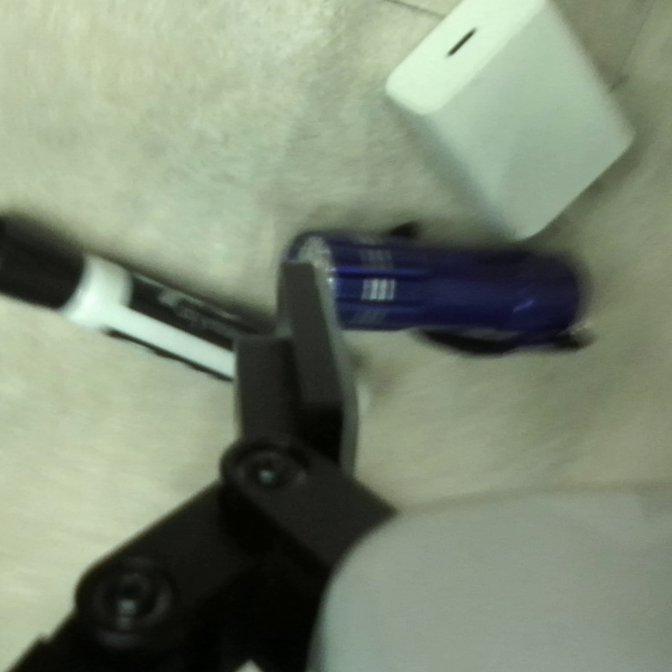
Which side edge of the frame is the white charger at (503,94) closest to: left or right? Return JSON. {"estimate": "right"}
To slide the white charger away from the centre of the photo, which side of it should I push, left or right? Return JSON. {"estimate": "left"}
